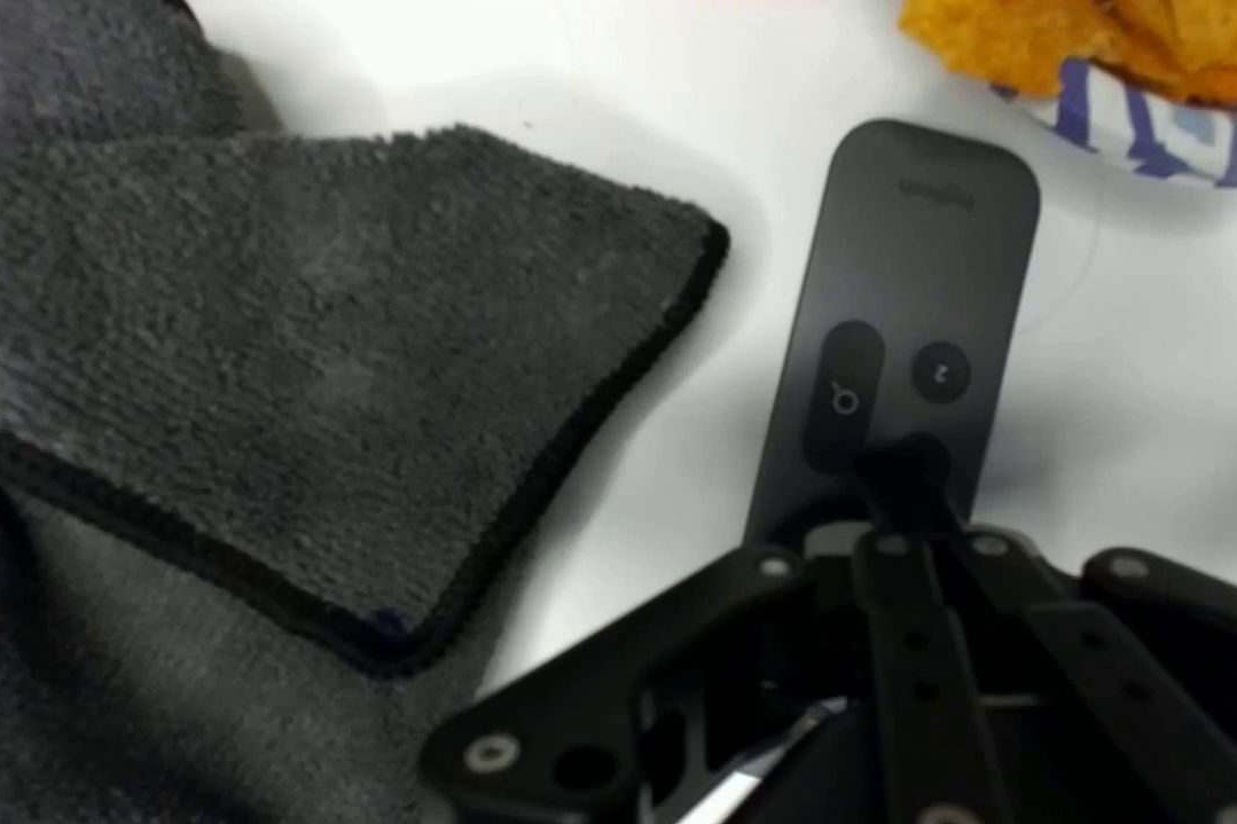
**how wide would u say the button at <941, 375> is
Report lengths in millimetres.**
about 13 mm

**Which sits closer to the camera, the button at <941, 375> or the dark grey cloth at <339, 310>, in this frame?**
the dark grey cloth

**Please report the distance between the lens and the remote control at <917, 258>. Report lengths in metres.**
about 0.181 m

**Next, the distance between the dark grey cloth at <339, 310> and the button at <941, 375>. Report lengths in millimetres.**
about 118 mm

